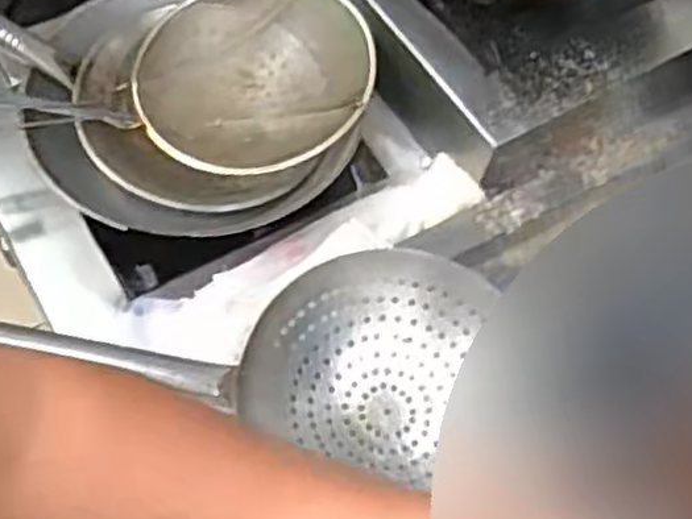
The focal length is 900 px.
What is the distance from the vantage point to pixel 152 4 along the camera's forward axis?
910 mm

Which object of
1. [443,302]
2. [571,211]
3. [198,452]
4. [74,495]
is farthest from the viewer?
[571,211]

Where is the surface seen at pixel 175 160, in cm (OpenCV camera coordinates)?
(-16.3, -9.5, 84.8)

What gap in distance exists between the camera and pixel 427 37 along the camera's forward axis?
0.89 metres

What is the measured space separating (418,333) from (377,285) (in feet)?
0.18

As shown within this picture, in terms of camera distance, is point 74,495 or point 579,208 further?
point 579,208

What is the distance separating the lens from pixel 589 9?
88.8 centimetres

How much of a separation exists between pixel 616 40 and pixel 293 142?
1.068ft

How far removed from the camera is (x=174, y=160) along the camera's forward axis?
848mm

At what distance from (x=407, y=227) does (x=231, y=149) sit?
185mm

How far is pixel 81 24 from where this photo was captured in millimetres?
898

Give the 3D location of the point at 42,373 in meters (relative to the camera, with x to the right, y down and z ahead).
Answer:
(-0.132, 0.050, 0.382)

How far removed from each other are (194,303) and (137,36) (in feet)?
0.95

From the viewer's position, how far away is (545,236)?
89.5 centimetres

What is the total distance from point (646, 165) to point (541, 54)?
0.16m

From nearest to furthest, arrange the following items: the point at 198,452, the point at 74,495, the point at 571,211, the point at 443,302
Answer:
1. the point at 74,495
2. the point at 198,452
3. the point at 443,302
4. the point at 571,211

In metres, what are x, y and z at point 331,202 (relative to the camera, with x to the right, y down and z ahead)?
(-0.015, -0.058, 0.896)

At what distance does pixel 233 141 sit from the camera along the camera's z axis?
33.92 inches

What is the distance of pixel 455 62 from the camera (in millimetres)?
861

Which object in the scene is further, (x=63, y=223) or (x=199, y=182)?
(x=63, y=223)

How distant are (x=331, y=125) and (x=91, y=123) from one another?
229 mm

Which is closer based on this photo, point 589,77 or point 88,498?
point 88,498

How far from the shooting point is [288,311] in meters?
0.78
